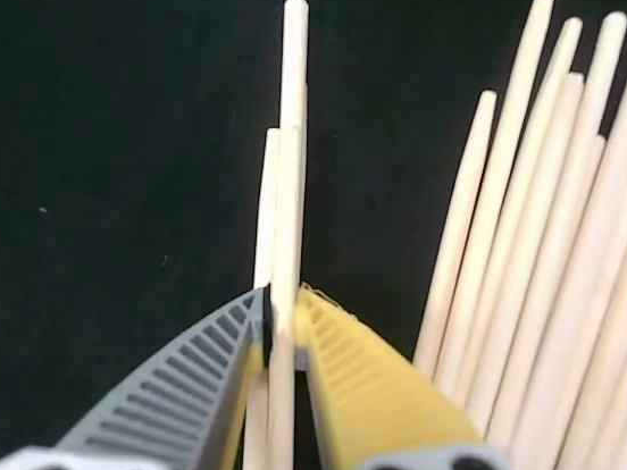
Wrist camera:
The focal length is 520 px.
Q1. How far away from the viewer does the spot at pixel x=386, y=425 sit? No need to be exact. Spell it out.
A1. nine centimetres

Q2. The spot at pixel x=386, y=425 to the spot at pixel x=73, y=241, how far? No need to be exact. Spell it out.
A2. ten centimetres

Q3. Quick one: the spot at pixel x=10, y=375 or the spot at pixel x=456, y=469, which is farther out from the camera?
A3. the spot at pixel x=10, y=375

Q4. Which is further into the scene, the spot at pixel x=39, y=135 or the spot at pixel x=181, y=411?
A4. the spot at pixel x=39, y=135

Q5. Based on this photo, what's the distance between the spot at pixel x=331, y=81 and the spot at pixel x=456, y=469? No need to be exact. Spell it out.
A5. ten centimetres

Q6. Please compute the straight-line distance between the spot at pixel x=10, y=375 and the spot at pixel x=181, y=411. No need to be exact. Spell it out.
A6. eight centimetres

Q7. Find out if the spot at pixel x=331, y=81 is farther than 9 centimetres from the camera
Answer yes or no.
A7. yes

